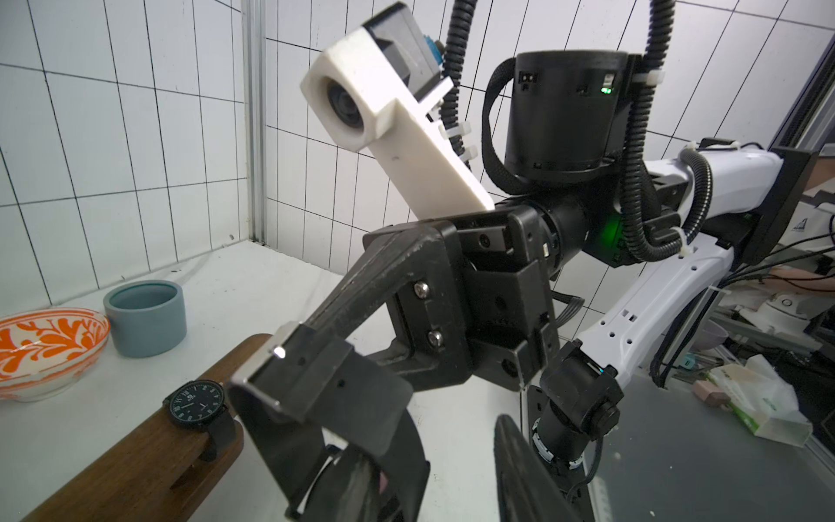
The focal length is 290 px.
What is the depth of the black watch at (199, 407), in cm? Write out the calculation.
Real size ≈ 6.7 cm
Opposite edges: (183, 385), (228, 445)
Size in the image = sqrt((228 - 183)^2 + (445 - 385)^2) = 75 px
Distance from the camera = focal length * real size / size in the image = 290 * 6.7 / 75 = 25.9 cm
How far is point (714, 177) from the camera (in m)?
0.255
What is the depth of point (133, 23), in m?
0.455
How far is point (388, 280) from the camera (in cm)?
11.4
